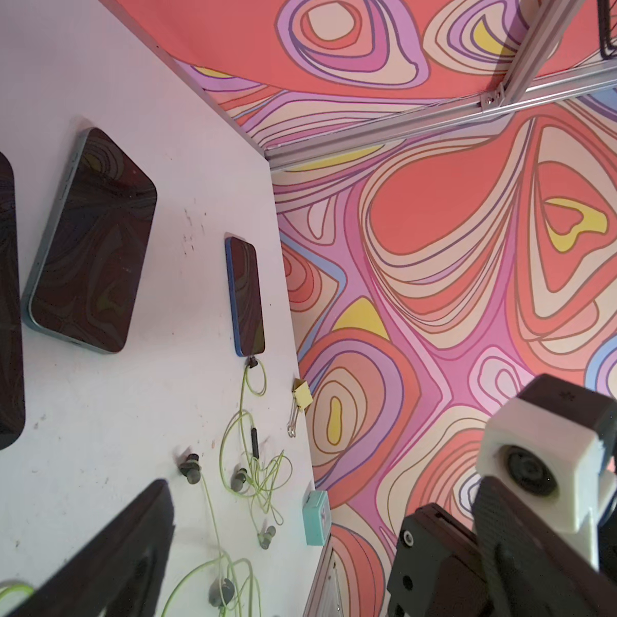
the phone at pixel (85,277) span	14.9 cm
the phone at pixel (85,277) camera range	23.2 cm
